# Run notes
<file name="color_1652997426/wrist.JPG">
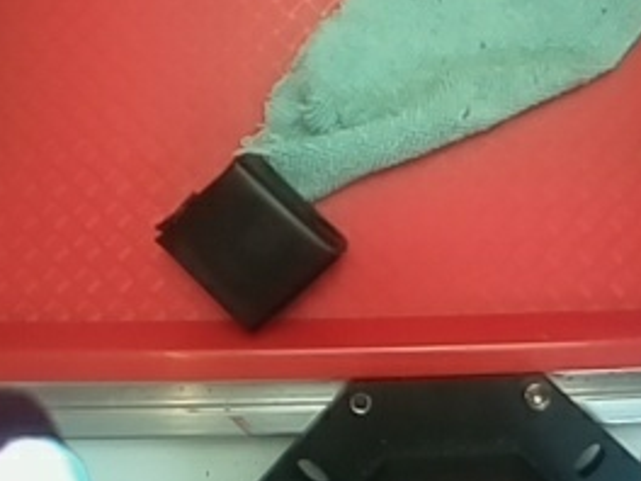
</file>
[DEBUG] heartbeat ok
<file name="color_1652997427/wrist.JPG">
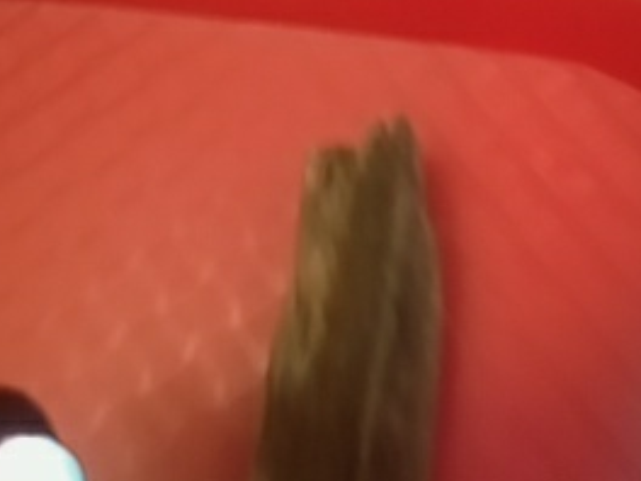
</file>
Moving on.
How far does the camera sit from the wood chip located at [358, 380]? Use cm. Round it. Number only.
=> 11
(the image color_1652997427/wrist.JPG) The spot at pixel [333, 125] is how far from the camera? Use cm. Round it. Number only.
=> 13
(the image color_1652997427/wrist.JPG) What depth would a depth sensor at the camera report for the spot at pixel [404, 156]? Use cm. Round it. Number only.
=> 12
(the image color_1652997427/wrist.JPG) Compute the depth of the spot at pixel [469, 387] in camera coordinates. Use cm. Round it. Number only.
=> 12
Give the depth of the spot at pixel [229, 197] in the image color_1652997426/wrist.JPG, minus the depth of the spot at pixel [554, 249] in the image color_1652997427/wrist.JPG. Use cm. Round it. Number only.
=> 15
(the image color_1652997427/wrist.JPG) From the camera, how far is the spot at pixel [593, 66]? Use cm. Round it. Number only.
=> 13
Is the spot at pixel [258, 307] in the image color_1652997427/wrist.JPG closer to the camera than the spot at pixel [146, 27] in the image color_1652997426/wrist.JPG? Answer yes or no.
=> yes
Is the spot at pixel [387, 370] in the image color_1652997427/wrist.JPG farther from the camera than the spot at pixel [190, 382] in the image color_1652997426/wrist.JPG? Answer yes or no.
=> no
